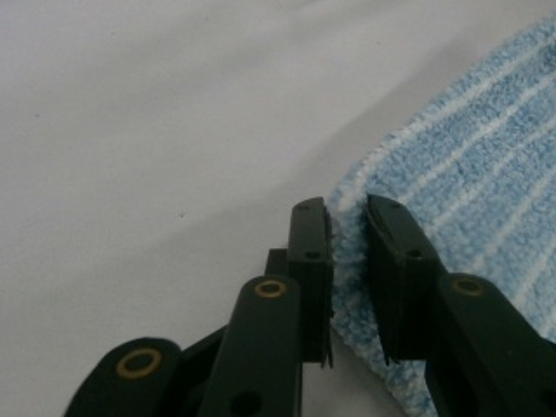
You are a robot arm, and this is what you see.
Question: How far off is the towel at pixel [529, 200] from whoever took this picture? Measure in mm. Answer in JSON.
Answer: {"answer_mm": 105}

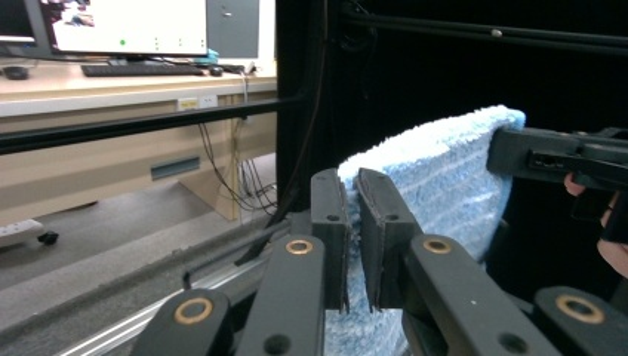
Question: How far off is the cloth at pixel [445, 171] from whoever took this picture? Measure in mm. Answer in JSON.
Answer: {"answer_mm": 148}

